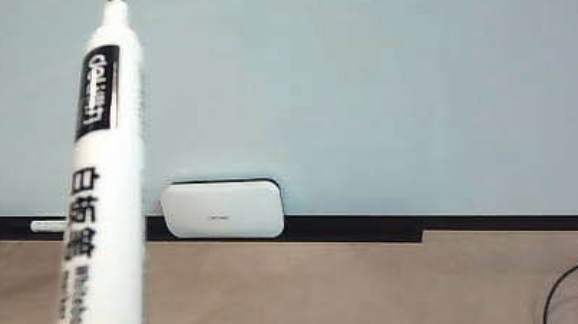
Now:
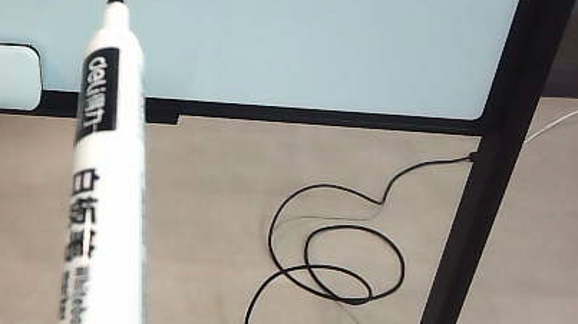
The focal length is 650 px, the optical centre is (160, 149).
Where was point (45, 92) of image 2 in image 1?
[286, 218]
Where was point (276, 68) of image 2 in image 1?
[522, 178]
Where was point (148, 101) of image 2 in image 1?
[388, 219]
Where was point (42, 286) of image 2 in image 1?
out of view
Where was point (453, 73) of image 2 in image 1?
out of view
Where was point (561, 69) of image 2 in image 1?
out of view
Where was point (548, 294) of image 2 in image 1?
out of view
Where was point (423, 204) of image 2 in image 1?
out of view
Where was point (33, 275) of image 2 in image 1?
out of view
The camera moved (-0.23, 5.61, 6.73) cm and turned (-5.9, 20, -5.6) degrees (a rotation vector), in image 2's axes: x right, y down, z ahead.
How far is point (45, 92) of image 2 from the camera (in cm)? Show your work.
Match in image 1: (286, 218)
Lens distortion: small
With the camera's turn undone = (286, 218) rotated by (5.9, -20, 5.6) degrees = (53, 151)
Shift in y = 151 − 92 = 59 px
Pixels from centre = 151 − 149 = 2 px
Depth = (focal length × move down − pixels from centre × move ahead) ÷ shift = (650 × 5.61 − 2 × 6.73) ÷ 59 = (3646.5 − 13.46) ÷ 59 = 3633.04 ÷ 59 = 61.6 cm
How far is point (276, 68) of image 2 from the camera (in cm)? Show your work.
Match in image 1: (522, 178)
Lens distortion: small
With the camera's turn undone = (522, 178) rotated by (5.9, -20, 5.6) degrees = (263, 132)
Shift in y = 132 − 68 = 64 px
Pixels from centre = 132 − 149 = -17 px
Depth = (focal length × move down − pixels from centre × move ahead) ÷ shift = (650 × 5.61 − (-17) × 6.73) ÷ 64 = (3646.5 − (-114.41)) ÷ 64 = 3760.91 ÷ 64 = 58.8 cm
